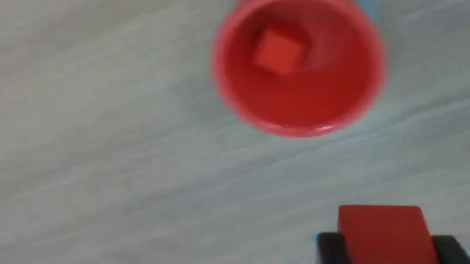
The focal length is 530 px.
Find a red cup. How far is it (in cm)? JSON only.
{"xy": [299, 65], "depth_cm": 36.5}
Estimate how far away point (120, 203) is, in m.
0.453
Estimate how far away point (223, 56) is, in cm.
29.0
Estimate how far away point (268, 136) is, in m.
0.411
